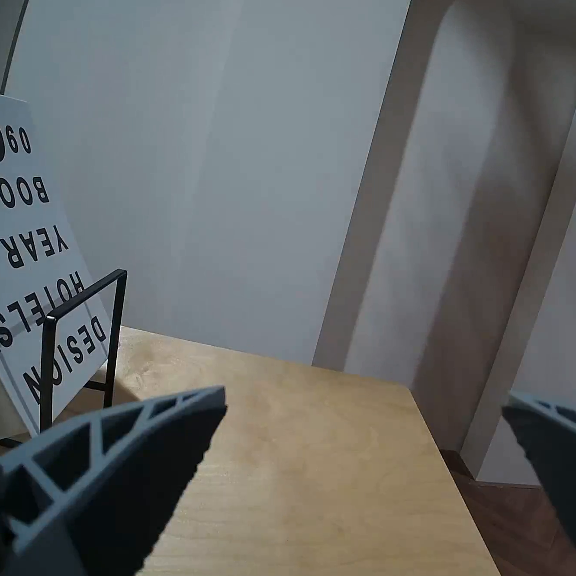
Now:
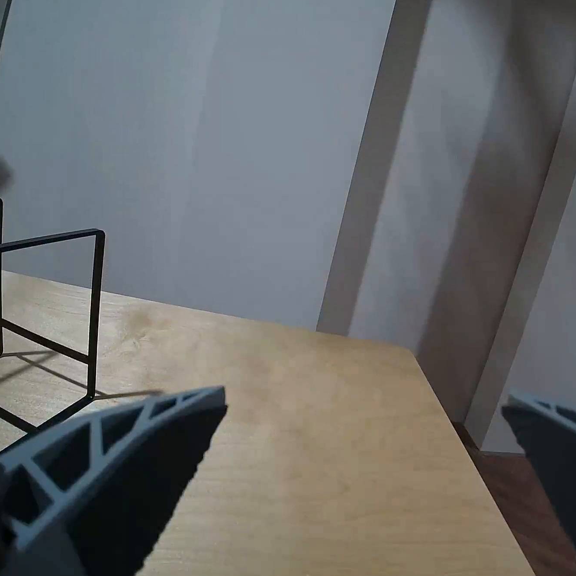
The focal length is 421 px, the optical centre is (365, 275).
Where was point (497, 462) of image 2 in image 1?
[493, 492]
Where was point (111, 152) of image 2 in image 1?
[116, 174]
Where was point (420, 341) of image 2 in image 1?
[416, 372]
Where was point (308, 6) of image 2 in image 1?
[315, 38]
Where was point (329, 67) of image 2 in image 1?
[334, 99]
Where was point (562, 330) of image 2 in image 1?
[560, 361]
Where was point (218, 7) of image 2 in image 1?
[227, 35]
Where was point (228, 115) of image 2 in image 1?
[233, 142]
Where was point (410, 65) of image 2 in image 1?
[413, 98]
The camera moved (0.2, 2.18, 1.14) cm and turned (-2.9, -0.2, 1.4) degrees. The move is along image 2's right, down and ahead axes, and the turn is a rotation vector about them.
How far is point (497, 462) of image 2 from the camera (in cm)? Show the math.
In image 1: (493, 492)
Lens distortion: too large to triangulate
Estimated depth ≈ 164.0 cm
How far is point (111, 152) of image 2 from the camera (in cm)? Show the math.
In image 1: (116, 174)
Lens distortion: too large to triangulate
Estimated depth ≈ 134.9 cm
